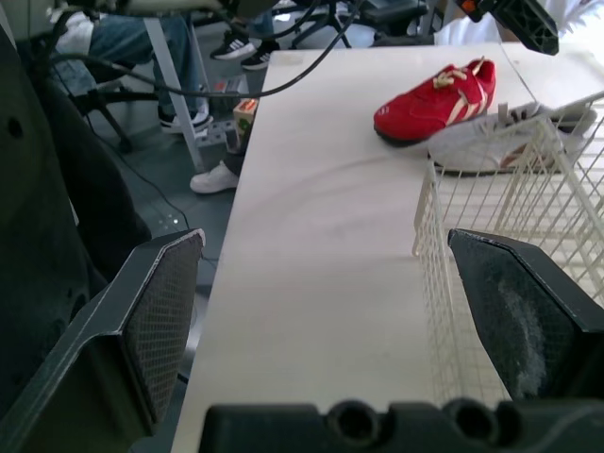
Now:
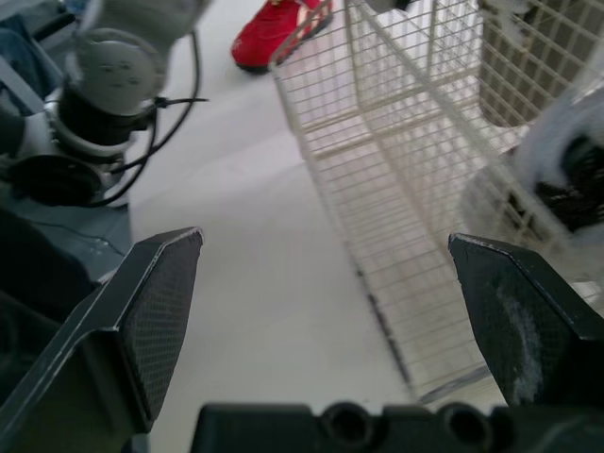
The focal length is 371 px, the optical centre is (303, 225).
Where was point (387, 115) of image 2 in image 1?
hidden
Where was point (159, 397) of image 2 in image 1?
on the gripper
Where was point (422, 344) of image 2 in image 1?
out of view
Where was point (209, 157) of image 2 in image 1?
[319, 211]
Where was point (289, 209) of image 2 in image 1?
[381, 304]
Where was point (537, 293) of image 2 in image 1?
on the gripper
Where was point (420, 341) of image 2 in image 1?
out of view
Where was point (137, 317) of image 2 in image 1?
on the gripper
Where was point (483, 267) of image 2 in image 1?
on the gripper
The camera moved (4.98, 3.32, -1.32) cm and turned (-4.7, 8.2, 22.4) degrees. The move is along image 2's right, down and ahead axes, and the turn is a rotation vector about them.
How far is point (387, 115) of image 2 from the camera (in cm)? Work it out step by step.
In image 1: hidden, so can't triangulate
Depth by eye ~ 34.1 cm
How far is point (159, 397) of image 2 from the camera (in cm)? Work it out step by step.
In image 1: it moves with the camera, so can't triangulate
Depth by eye ~ 7.1 cm
